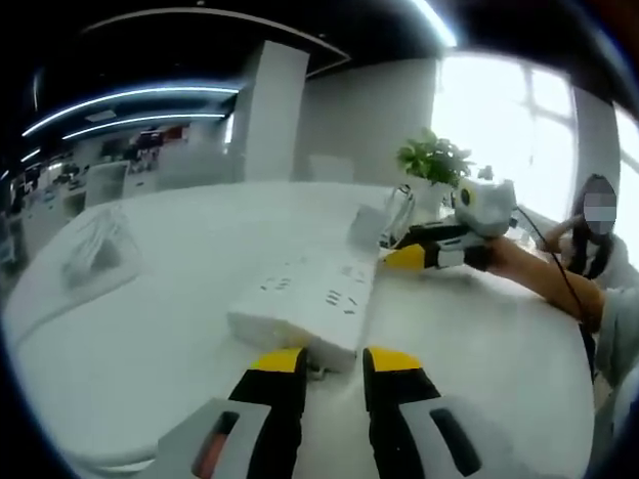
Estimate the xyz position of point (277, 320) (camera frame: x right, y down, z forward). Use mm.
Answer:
(-24, 45, 114)

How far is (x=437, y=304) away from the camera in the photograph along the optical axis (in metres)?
0.190

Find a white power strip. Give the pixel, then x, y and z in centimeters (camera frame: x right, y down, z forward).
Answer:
[306,303], at (-0.8, 4.0, 13.1)

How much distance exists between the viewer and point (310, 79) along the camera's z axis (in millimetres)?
2724

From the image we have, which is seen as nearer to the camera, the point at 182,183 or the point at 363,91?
the point at 182,183

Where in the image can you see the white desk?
(146, 350)

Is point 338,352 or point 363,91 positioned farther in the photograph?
point 363,91

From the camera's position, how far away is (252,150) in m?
2.295

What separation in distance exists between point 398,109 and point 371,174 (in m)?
0.864

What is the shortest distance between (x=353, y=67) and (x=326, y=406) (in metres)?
3.225

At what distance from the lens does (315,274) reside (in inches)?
6.36

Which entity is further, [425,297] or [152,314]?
[425,297]

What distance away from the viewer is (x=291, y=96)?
2.245 meters

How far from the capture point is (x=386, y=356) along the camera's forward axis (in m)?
0.087

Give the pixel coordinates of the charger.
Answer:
(366, 225)

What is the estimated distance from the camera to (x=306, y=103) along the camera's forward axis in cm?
288.0

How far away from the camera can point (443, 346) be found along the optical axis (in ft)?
0.449

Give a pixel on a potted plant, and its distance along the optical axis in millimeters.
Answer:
(436, 158), 682 millimeters

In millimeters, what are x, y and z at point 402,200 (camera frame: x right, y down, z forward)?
(95, -46, 233)

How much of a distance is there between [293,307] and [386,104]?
2624 millimetres

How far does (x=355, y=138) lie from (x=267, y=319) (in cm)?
270.7
